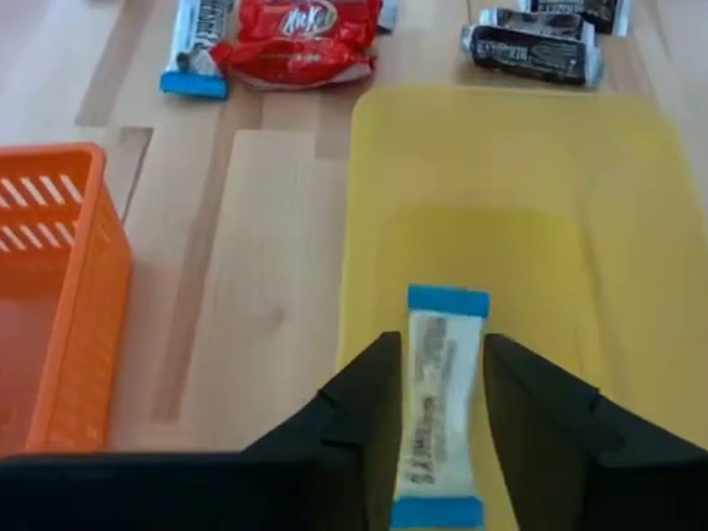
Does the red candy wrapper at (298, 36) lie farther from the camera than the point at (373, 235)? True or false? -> True.
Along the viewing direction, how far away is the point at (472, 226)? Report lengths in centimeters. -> The camera is 23.3cm from the point at (472, 226).
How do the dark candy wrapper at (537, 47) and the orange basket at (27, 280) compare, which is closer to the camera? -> the orange basket
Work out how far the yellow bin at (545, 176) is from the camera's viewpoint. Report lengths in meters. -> Around 0.224m.
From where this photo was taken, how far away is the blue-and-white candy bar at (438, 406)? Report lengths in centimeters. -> Maybe 16.7cm.
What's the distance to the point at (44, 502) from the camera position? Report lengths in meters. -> The camera is 0.038m from the point at (44, 502).
